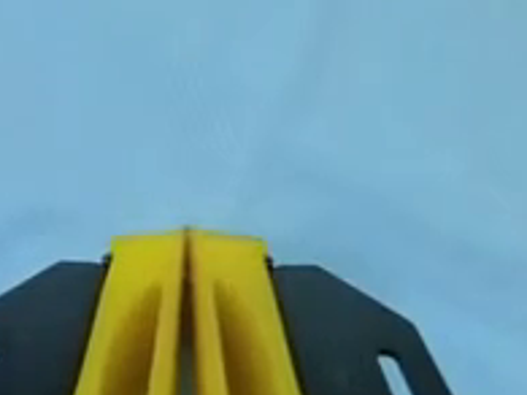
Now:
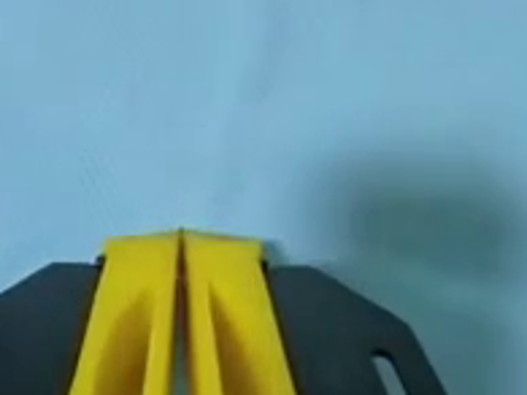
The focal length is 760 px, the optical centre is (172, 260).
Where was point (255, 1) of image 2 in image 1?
[301, 25]
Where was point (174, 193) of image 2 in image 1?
[194, 190]
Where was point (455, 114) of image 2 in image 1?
[470, 165]
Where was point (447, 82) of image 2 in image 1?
[467, 134]
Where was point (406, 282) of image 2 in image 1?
[407, 314]
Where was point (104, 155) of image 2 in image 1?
[128, 140]
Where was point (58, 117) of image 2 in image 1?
[86, 94]
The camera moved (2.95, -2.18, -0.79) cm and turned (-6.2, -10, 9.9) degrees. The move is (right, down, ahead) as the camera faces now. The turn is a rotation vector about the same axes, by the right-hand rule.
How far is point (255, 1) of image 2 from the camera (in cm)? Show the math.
Same point in image 1: (301, 25)
Lens distortion: too large to triangulate
Estimated depth: about 16.9 cm
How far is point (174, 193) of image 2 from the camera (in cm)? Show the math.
Same point in image 1: (194, 190)
Lens distortion: small
Corrected for the turn = (194, 190) rotated by (6.2, 10, -9.9) degrees = (309, 89)
Disparity in x = 309 - 174 = 135 px
Pixels from centre = 309 - 172 = 137 px
Depth = (focal length * move right - pixels from centre * move ahead) / disparity = (760 * 2.95 - 137 * (-0.79)) / 135 = (2242 - (-108.23)) / 135 = 2350.23 / 135 = 17.4 cm
